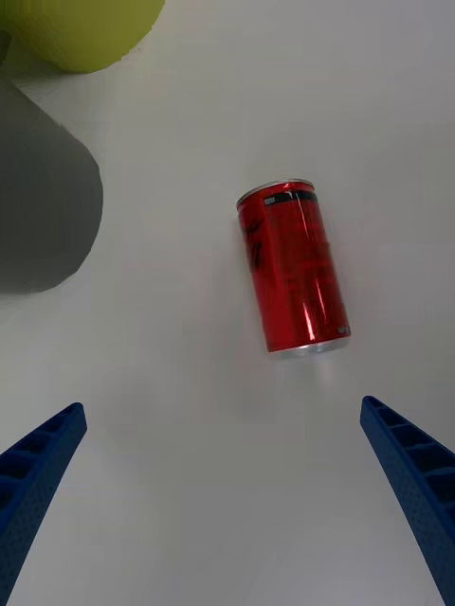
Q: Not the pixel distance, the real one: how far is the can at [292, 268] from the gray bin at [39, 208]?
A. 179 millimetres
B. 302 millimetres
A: A. 179 millimetres
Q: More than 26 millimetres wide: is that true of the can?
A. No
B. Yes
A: B. Yes
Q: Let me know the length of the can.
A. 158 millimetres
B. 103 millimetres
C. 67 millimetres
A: B. 103 millimetres
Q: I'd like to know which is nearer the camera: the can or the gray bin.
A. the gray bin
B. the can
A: B. the can
